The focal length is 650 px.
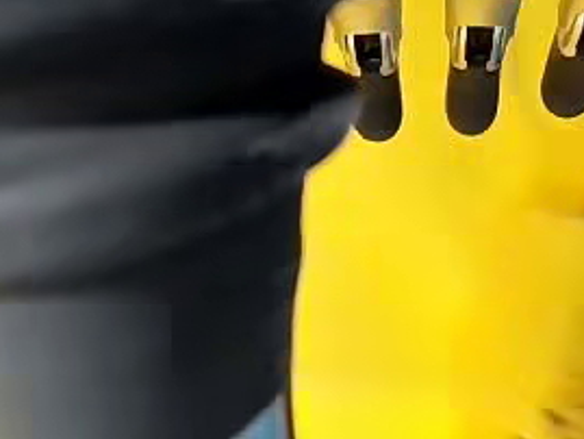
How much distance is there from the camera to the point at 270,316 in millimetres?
67

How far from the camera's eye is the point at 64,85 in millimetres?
51

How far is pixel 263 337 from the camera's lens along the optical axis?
0.218 feet

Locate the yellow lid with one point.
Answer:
(470, 237)

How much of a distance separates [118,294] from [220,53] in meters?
0.021

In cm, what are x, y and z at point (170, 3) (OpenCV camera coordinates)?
(-0.9, -1.6, 5.0)

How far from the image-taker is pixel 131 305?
5.8 cm

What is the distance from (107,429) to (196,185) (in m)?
0.022

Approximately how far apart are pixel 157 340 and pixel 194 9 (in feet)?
0.090

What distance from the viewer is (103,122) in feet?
0.173

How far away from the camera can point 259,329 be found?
6.6cm

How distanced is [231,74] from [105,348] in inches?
0.96

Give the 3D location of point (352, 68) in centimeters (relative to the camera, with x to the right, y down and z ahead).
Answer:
(1.3, -3.3, 14.2)

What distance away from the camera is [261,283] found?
6.4 centimetres

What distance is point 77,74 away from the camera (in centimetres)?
5.1
